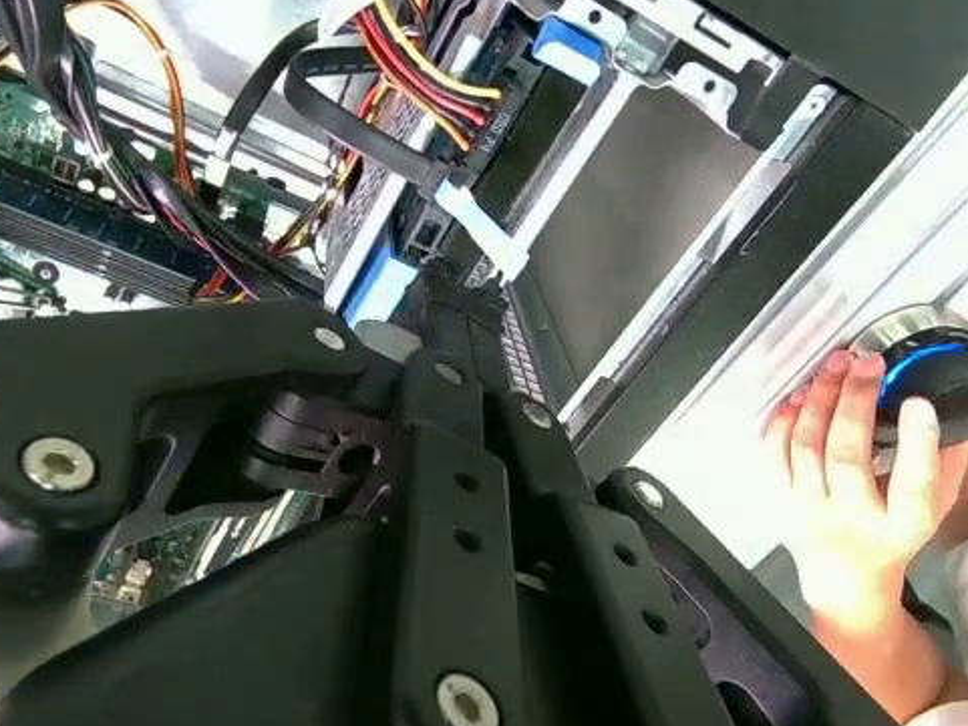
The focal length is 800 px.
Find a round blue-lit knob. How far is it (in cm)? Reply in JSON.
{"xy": [930, 367], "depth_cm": 40.8}
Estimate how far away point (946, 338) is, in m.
0.41
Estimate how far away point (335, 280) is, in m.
0.24
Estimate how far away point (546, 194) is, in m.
0.22
